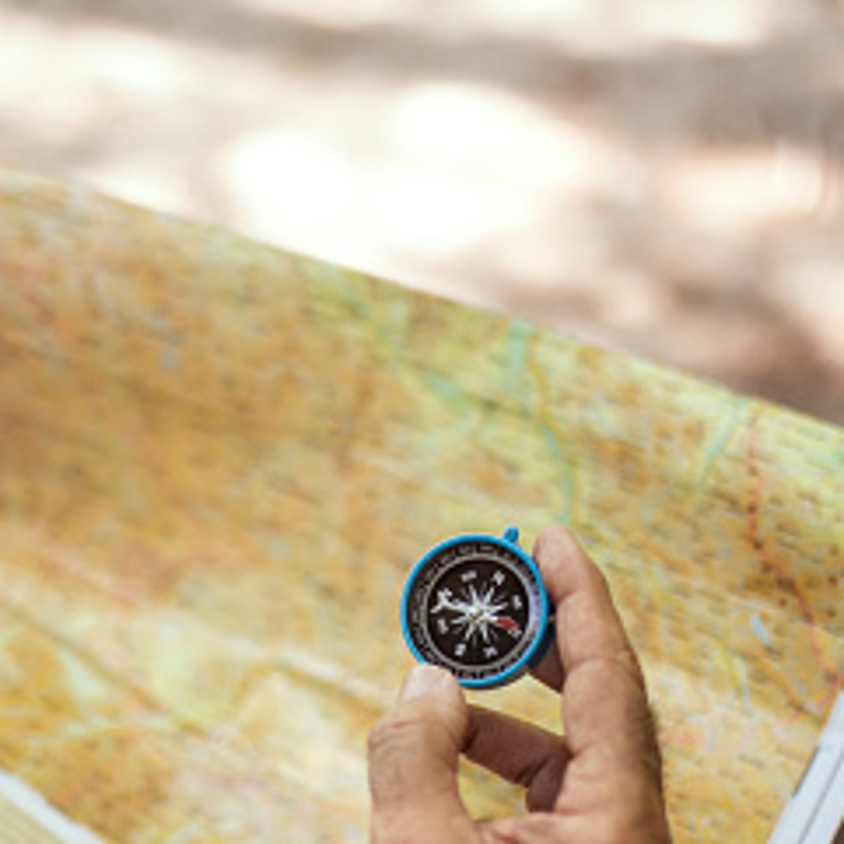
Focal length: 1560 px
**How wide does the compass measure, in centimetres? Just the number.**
4.4

